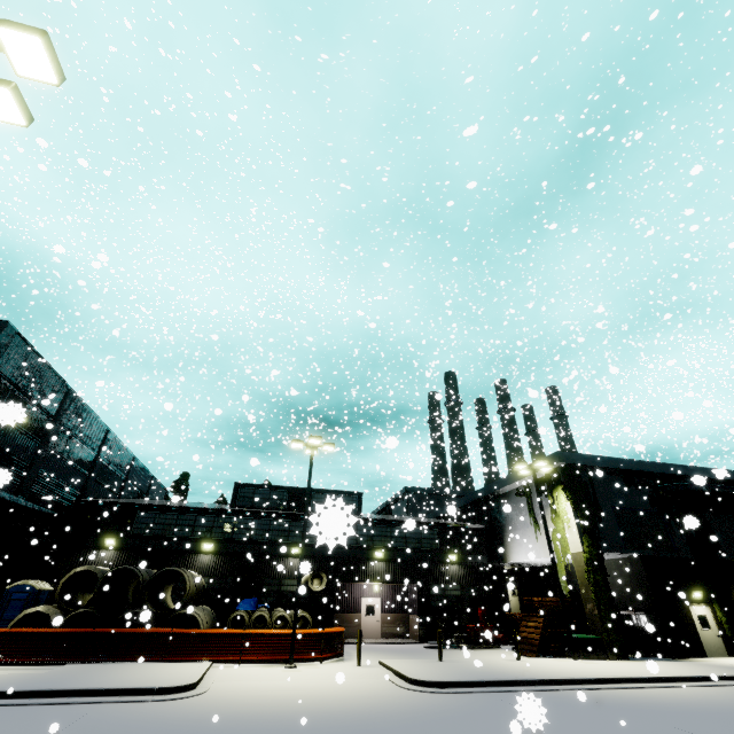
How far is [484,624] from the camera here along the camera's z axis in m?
25.7

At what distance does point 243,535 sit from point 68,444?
15380mm

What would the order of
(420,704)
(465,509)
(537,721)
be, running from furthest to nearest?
(465,509)
(420,704)
(537,721)

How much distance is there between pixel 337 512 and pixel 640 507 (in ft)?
99.6

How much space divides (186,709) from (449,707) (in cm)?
752

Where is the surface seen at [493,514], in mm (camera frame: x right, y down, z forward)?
(10753, 12505, 31141)

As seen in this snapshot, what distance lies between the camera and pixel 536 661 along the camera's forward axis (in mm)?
17734

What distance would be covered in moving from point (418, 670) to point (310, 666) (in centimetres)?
472

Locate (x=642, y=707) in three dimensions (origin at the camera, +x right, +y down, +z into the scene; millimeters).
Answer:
(8596, 10598, 11438)

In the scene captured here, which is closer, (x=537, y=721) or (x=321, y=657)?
(x=537, y=721)

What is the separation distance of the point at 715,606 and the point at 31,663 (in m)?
34.6

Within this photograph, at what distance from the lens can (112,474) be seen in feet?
118

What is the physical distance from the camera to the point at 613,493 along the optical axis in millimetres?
24188

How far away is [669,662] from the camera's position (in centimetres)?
1834

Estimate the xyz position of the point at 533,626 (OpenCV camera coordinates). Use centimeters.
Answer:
(1022, 1590, 2247)

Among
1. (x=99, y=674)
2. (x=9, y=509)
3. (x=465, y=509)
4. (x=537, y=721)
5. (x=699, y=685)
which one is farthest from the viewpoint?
(x=465, y=509)

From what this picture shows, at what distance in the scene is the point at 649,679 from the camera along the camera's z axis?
14.5 meters

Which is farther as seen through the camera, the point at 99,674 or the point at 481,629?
the point at 481,629

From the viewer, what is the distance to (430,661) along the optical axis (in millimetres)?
17062

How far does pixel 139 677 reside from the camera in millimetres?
12500

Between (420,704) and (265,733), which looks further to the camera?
(420,704)

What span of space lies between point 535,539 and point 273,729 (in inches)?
881

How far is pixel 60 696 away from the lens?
10.6 meters
